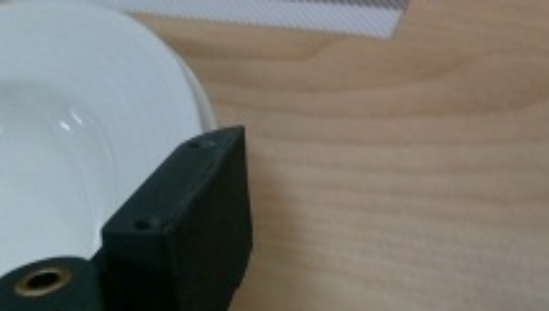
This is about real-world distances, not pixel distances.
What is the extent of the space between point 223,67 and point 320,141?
5.9cm

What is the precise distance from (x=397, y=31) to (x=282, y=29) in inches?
1.88

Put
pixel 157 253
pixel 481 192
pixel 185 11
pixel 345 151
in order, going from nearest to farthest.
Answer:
pixel 157 253 → pixel 481 192 → pixel 345 151 → pixel 185 11

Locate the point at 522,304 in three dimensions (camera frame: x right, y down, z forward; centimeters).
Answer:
(6.1, 3.7, 13.0)

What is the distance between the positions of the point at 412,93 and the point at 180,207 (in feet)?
0.40

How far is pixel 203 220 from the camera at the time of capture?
8.1cm

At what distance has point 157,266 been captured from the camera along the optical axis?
2.85 inches

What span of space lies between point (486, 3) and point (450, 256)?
0.315ft

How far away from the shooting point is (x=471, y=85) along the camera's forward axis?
17.1cm

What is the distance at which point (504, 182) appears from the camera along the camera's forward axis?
149mm

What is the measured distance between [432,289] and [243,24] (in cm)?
13.7

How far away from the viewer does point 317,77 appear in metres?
0.20

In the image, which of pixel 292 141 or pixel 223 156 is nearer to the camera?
pixel 223 156

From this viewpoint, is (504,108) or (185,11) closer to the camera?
(504,108)

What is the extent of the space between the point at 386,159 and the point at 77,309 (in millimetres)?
118

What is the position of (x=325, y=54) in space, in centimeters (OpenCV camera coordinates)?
(1.9, -3.7, 20.4)

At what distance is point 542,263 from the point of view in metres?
0.13

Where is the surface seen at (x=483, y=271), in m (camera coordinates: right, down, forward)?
(0.054, 0.030, 0.139)

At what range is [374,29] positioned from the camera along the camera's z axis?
200mm

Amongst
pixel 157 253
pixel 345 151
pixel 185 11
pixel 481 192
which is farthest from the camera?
pixel 185 11

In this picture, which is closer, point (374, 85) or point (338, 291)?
point (338, 291)

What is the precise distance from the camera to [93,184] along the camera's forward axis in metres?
0.19

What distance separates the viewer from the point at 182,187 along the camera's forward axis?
82mm
